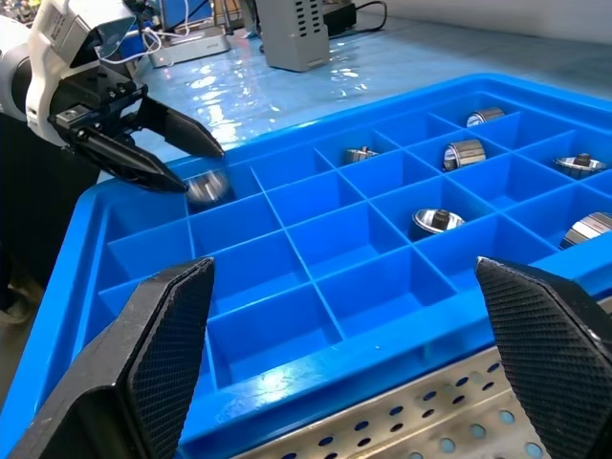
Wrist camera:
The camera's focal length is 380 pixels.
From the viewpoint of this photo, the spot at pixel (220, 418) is 11.4 cm away.
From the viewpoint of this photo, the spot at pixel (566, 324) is 6.9 cm away.
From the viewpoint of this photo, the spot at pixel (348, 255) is 23.7 cm away.
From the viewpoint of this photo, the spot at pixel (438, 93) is 31.8 cm away.
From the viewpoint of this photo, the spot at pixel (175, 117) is 28.2 cm away.
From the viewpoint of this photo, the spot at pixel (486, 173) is 24.8 cm away.
